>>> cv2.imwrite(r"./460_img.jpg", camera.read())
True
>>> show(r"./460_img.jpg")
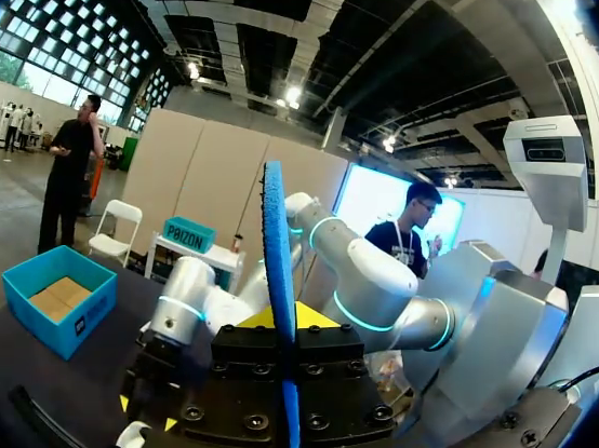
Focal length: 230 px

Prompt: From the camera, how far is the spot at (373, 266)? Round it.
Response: About 0.3m.

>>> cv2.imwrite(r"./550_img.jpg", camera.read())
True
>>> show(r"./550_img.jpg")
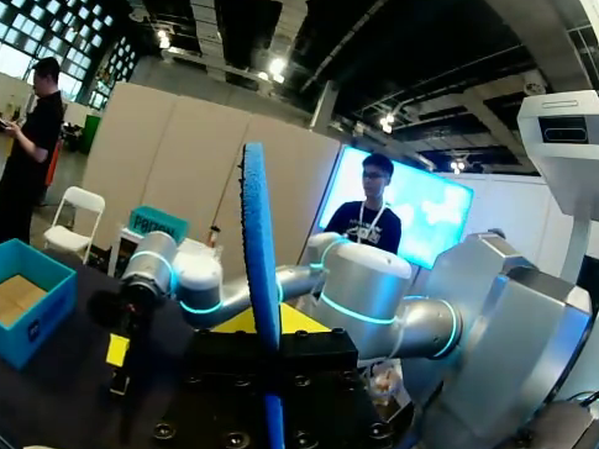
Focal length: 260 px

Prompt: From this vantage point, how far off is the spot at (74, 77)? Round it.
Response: About 4.1m.

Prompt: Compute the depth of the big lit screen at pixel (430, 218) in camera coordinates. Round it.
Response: About 1.7m.

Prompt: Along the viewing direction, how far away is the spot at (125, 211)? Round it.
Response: About 2.0m.

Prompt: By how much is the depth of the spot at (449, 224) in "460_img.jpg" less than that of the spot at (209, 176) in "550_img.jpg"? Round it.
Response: 0.5m.

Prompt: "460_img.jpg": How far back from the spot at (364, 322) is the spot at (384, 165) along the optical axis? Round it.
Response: About 6.5m.

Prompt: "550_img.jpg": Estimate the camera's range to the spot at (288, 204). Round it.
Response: About 2.2m.

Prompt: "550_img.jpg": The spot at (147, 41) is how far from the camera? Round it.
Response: About 5.3m.

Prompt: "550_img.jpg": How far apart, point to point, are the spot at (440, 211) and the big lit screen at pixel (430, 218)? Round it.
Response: About 0.1m.

